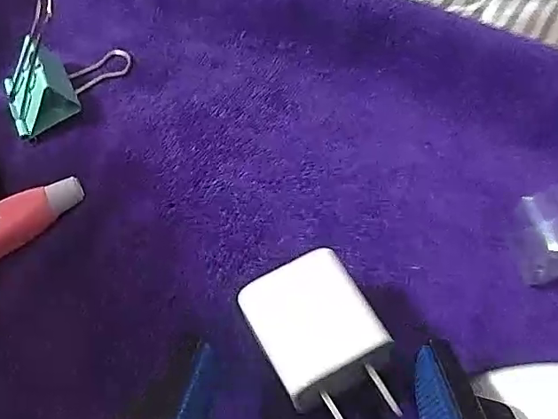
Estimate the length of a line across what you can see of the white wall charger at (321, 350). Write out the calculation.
True size ≈ 2.7 cm
Edge pixels: (278, 378), (377, 317)
Apparent size = √((377 - 278)² + (378 - 317)²) = 116 px
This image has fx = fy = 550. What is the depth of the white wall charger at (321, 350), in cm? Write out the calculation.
Depth = focal length · true size / apparent size = 550 · 2.7 / 116 = 12.8 cm
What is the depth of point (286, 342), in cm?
12.2
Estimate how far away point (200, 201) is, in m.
0.174
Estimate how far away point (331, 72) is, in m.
0.196
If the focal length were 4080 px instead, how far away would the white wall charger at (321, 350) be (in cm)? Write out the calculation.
Depth = focal length · true size / apparent size = 4080 · 2.7 / 116 = 95.0 cm
